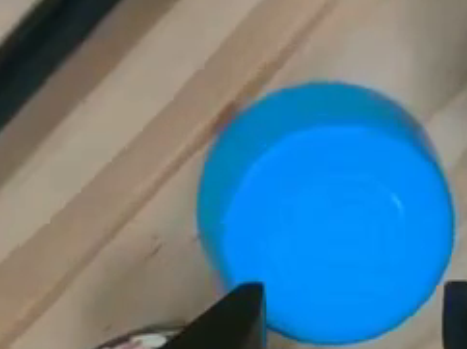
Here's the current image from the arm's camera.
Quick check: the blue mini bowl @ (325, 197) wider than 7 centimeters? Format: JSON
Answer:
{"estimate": true}
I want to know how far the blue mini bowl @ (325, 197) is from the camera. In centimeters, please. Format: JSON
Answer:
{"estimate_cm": 24}
